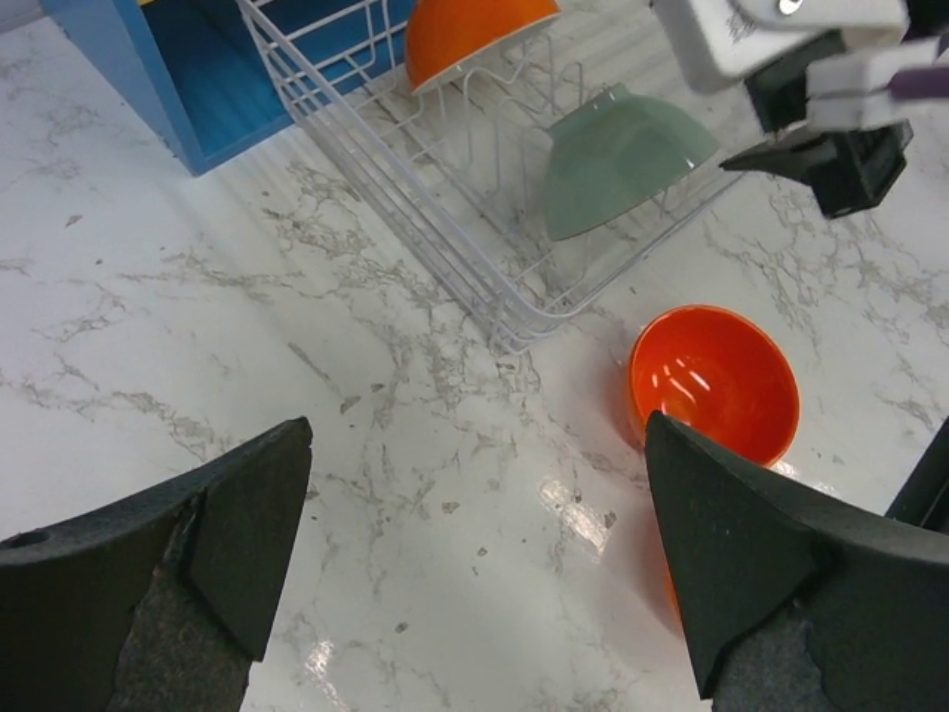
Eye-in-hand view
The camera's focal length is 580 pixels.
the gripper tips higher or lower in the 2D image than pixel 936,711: higher
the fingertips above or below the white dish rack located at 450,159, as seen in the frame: below
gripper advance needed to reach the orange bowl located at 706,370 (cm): 16.5
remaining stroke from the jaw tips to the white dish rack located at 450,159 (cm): 33.0
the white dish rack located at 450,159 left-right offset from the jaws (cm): left by 2.4
